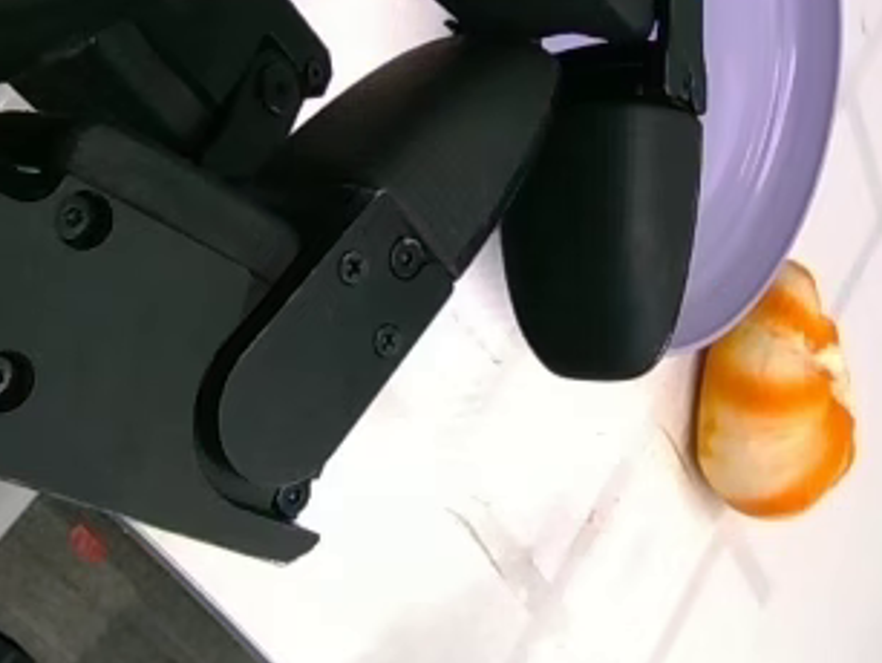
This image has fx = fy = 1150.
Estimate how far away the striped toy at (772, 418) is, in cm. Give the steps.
Real size: about 9.7 cm
Edges: (772, 283), (772, 517)
Apparent size = 517 - 283 = 234 px
Distance from the camera = focal length * real size / apparent size = 1150 * 9.7 / 234 = 47.7 cm
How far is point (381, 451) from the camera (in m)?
0.345
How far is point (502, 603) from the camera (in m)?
0.401
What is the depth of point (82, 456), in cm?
8.6
